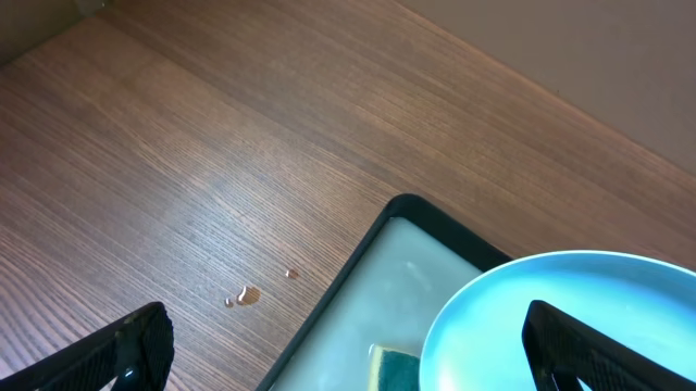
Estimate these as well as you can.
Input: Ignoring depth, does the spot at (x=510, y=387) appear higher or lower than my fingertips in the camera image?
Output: lower
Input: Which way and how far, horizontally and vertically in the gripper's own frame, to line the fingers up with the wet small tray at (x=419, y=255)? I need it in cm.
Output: 6.8 right, 12.8 down
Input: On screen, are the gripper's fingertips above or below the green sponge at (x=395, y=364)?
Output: above
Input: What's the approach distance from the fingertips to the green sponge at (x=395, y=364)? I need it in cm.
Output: 11.5
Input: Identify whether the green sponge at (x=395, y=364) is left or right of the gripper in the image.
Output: right
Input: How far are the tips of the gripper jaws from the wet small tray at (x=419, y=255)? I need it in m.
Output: 0.254
